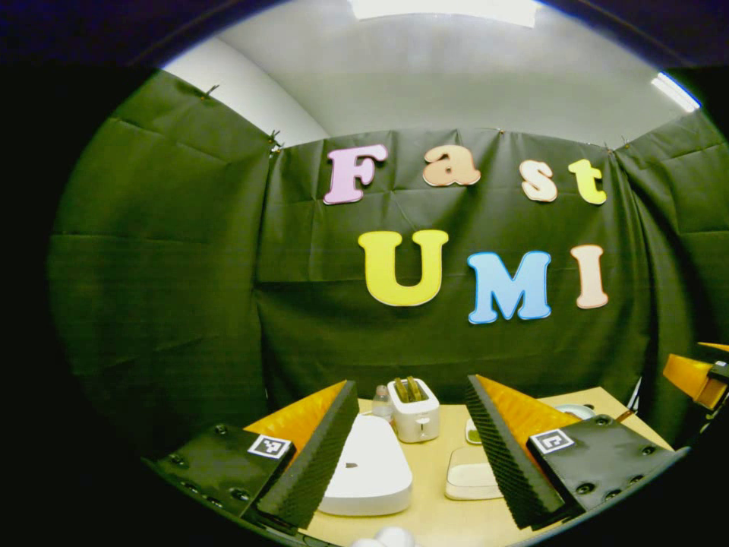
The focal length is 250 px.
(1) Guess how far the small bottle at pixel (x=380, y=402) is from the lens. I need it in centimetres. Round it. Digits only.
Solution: 65
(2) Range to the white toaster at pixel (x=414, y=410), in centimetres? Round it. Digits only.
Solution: 58
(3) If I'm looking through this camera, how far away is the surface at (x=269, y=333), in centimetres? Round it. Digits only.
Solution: 104
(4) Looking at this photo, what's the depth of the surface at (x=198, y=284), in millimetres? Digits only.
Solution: 778
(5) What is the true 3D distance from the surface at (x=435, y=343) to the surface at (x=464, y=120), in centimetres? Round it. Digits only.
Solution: 269
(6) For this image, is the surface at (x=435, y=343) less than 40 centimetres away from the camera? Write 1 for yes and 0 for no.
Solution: 0
